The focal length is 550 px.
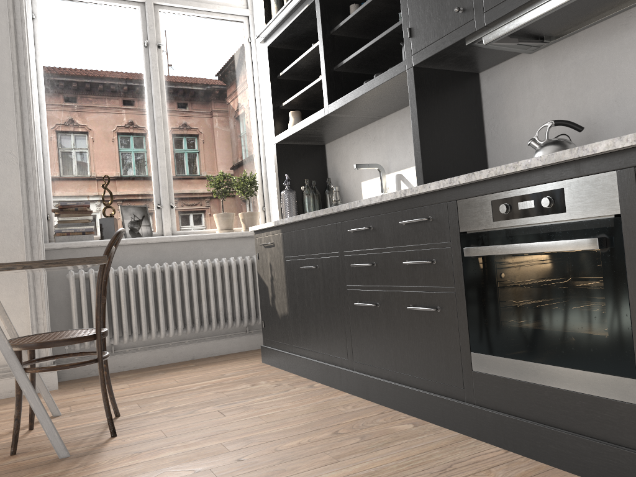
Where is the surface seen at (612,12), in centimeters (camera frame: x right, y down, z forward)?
(109, -86, 205)

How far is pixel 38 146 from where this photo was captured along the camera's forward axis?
3987 mm

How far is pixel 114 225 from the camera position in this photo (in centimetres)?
403

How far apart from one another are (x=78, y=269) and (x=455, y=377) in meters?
2.87

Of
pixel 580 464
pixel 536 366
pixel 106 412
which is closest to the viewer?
pixel 580 464

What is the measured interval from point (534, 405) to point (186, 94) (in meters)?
3.75

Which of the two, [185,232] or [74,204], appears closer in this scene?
[74,204]

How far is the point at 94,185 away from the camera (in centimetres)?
419

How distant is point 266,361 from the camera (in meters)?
3.77

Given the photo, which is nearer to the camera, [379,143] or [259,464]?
[259,464]

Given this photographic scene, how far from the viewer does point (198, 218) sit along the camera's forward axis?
14.9 ft

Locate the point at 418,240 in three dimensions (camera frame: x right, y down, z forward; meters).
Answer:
(0.41, -0.01, 2.23)

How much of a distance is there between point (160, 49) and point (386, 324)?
3.20 metres

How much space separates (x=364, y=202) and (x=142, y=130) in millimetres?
2566

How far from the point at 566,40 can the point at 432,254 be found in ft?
3.45

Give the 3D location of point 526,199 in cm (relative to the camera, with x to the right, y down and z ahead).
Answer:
(66, -14, 174)

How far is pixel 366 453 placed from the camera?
76.6 inches

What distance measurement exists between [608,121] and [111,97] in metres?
3.55

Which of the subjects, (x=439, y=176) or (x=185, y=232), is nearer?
(x=439, y=176)

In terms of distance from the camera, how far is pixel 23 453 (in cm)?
227

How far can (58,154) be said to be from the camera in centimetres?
409

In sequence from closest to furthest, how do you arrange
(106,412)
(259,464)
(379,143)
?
(259,464)
(106,412)
(379,143)

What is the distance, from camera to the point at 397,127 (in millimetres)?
3316
